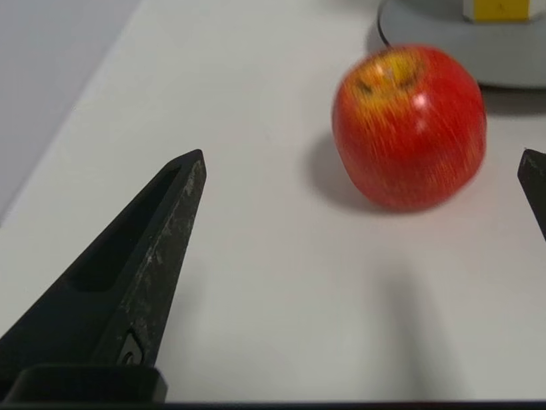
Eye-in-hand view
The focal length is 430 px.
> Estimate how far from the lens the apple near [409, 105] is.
About 19 cm from the camera.
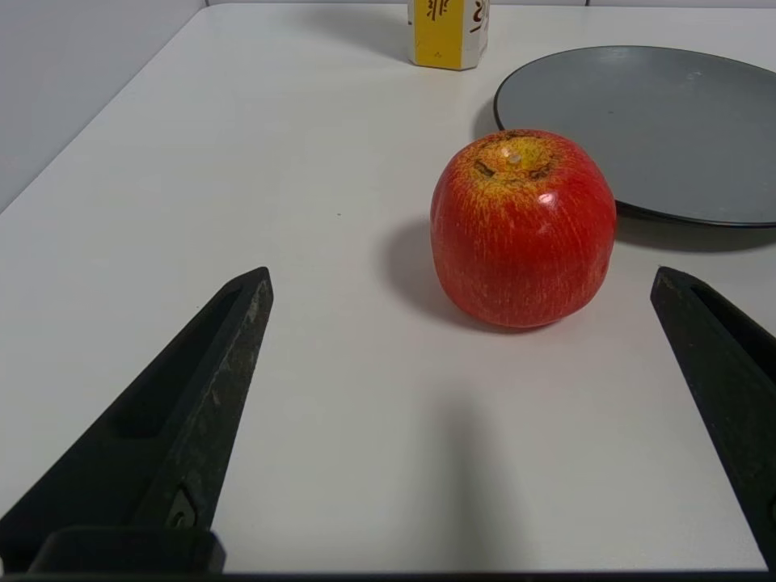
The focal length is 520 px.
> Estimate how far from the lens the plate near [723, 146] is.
About 33 cm from the camera.
